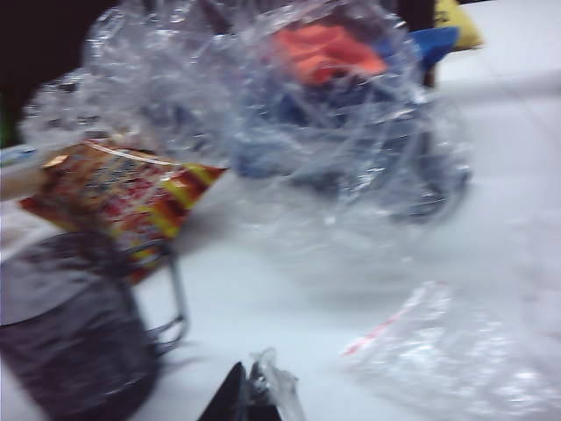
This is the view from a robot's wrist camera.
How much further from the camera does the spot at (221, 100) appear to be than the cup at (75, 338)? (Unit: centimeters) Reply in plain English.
Subtracting the depth of the cup at (75, 338) from that of the spot at (221, 100) gives 19.3 centimeters.
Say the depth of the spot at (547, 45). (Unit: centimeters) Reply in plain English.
The camera is separated from the spot at (547, 45) by 75.0 centimeters.
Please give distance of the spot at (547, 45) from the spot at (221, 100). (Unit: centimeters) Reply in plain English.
A straight line from the spot at (547, 45) to the spot at (221, 100) would be 69.1 centimeters long.
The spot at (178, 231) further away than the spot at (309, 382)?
yes
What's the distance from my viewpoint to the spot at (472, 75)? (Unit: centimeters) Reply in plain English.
From where the picture was taken, the spot at (472, 75) is about 67.1 centimeters away.
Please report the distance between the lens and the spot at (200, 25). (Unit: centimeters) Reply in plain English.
The spot at (200, 25) appears at a camera distance of 44.1 centimeters.
